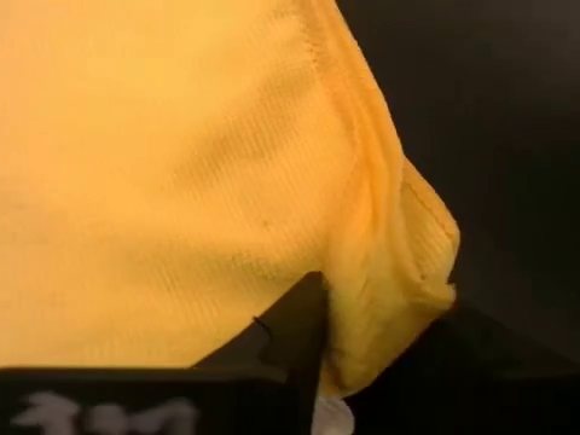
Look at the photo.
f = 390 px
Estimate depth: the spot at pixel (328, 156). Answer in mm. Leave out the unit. 121
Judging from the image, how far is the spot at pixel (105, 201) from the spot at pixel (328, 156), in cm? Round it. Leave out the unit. 7
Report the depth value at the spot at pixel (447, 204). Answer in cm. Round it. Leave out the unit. 13
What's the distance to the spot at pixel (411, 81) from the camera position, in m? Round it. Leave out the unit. 0.14
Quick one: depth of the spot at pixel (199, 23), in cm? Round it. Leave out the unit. 14
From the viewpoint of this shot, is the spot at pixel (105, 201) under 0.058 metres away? no
